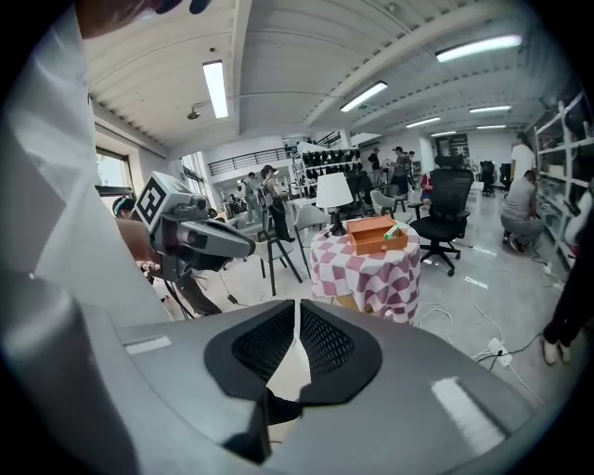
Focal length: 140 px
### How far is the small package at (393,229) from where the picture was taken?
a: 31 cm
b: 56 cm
b

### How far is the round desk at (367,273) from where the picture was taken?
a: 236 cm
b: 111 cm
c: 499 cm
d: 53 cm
d

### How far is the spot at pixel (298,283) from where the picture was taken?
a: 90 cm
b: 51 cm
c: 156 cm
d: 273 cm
c

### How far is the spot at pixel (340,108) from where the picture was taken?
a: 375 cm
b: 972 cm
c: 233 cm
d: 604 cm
c

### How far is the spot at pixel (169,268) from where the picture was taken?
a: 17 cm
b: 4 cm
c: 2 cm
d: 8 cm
a

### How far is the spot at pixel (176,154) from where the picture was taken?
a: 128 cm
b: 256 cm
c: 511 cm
b

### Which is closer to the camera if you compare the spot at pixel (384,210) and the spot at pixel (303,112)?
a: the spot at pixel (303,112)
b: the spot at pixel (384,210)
b

